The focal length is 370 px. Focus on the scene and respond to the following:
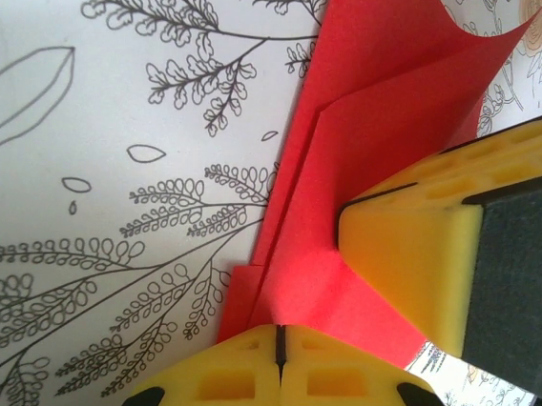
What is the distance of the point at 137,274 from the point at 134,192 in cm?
1.6

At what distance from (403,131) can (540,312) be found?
6.3 centimetres

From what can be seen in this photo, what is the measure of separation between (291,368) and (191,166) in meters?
0.04

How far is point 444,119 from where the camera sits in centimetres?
12.7

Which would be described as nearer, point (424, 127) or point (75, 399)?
point (75, 399)

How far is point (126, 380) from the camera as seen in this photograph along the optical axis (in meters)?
0.07

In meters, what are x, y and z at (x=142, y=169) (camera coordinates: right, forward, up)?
(-0.024, 0.069, 0.006)

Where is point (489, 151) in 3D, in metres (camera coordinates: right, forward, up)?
(0.057, 0.096, 0.014)

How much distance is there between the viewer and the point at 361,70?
3.99 inches

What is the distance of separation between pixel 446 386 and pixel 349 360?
126 millimetres

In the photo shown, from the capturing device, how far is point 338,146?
0.10 meters

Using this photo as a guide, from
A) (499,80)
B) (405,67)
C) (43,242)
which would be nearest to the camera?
(43,242)

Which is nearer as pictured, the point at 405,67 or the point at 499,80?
the point at 405,67

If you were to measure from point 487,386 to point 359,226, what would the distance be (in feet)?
0.56

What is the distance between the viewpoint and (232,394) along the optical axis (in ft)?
0.24

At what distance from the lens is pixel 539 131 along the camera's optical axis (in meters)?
0.09

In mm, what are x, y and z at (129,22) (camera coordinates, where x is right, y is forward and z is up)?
(-25, 65, 31)

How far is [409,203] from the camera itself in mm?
83

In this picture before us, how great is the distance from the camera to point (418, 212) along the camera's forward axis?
7.7cm

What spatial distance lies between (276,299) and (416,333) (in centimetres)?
7.6

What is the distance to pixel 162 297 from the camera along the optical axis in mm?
75

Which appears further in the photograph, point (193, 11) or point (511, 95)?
point (511, 95)

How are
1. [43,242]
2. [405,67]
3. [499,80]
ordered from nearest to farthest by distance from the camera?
1. [43,242]
2. [405,67]
3. [499,80]
